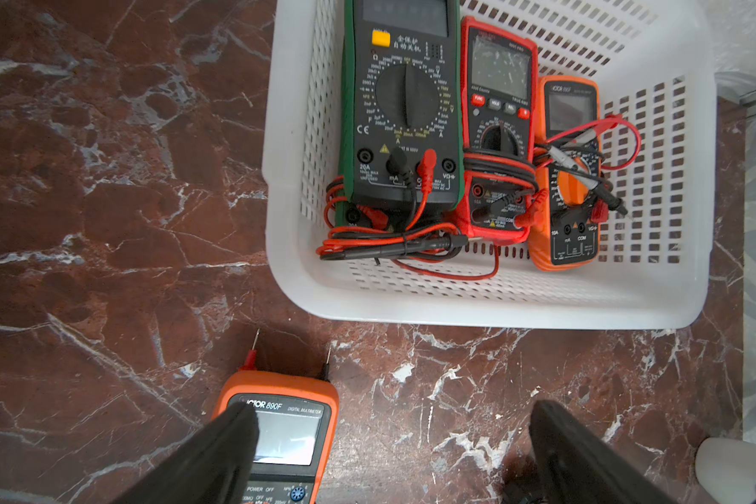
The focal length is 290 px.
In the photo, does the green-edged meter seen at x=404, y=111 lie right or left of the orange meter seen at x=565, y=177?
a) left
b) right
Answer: a) left
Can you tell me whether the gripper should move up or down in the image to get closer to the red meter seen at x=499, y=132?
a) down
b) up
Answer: b) up
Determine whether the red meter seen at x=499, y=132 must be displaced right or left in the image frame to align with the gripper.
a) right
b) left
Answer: b) left
